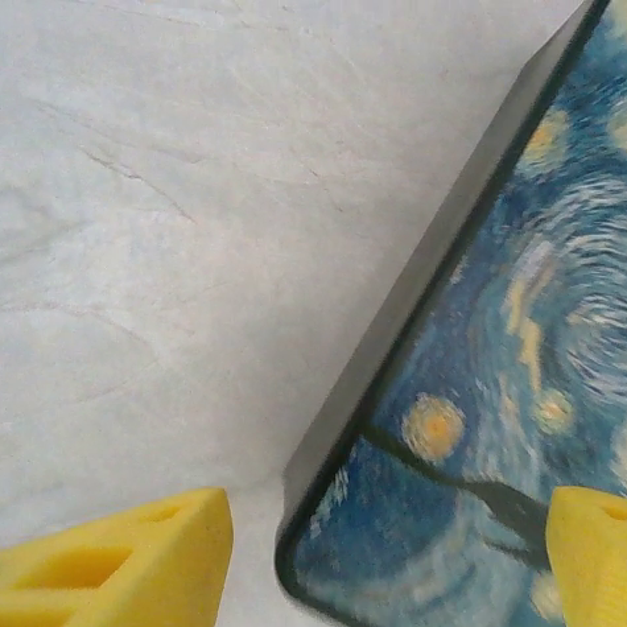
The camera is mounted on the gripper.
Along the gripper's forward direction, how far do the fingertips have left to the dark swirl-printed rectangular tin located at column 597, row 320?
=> ~7.1cm
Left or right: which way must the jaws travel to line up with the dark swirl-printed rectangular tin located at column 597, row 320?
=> right
